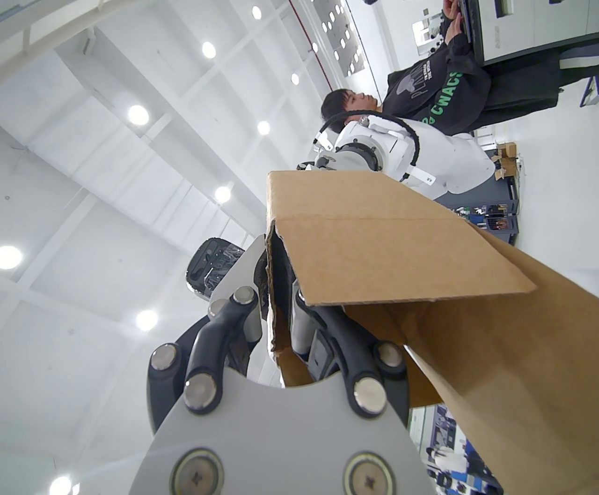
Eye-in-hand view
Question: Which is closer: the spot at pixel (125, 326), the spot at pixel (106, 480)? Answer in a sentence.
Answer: Comparing the spot at pixel (125, 326) with the spot at pixel (106, 480), the nearer to the camera is the spot at pixel (106, 480).

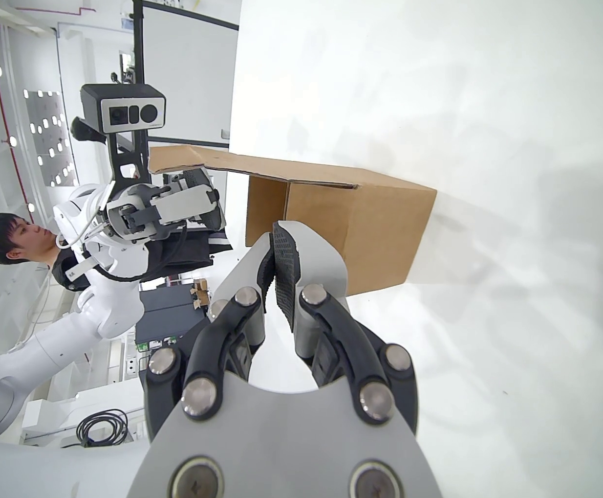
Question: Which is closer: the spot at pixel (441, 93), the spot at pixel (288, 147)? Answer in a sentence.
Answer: Comparing the spot at pixel (441, 93) with the spot at pixel (288, 147), the nearer to the camera is the spot at pixel (441, 93).

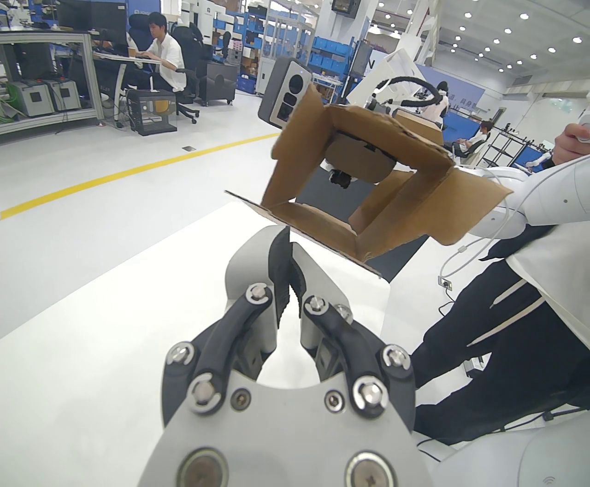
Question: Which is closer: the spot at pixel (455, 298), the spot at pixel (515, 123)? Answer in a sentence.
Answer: Comparing the spot at pixel (455, 298) with the spot at pixel (515, 123), the nearer to the camera is the spot at pixel (455, 298).

